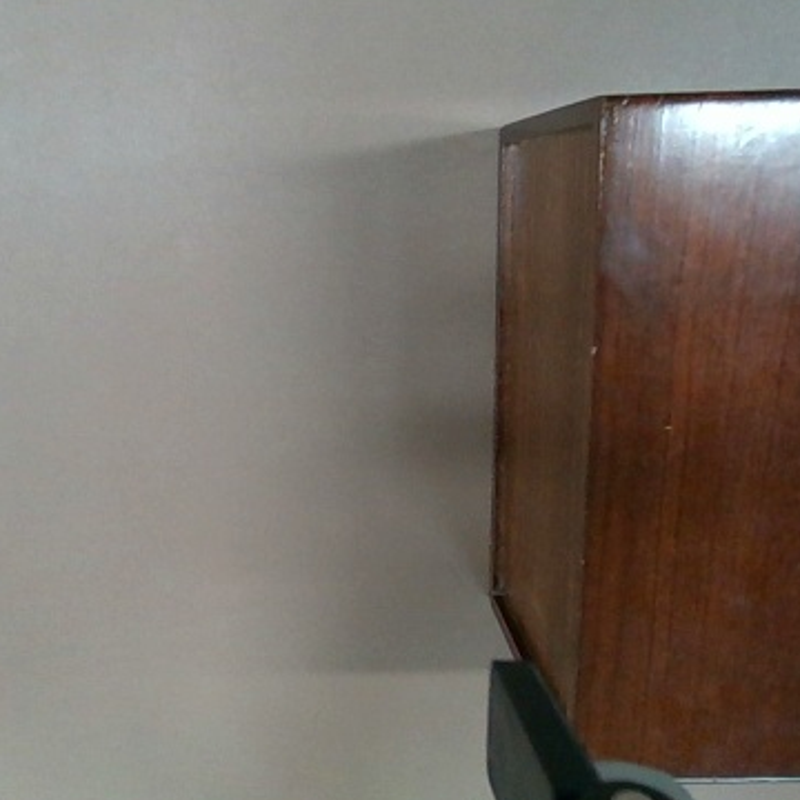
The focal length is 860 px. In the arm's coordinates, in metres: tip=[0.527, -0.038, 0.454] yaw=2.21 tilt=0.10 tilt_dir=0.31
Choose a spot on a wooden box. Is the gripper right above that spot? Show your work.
Wooden box: at (743, 436)
Where the gripper would land: (294, 353)
Gap right in the picture ≈ 0.217 m
Gap up in the picture ≈ -0.013 m
Picture right, in the arm's axes = (cos(yaw), sin(yaw)) = (cos(2.21), sin(2.21)) = (-0.597, 0.803)
Picture up, in the arm's axes = (-sin(yaw), cos(yaw)) = (-0.803, -0.597)
Move = gap right × picture right + gap up × picture up = 0.217 × (-0.597, 0.803) + (-0.013) × (-0.803, -0.597) = (-0.119, 0.182) m
Target = tip + move = (0.527, -0.038) + (-0.119, 0.182) = (0.408, 0.144) m
Distance to move = √((-0.119)² + 0.182²) = 0.217 m
Lined up (within 0.02 m)? 0.217 ≥ 0.02, so no
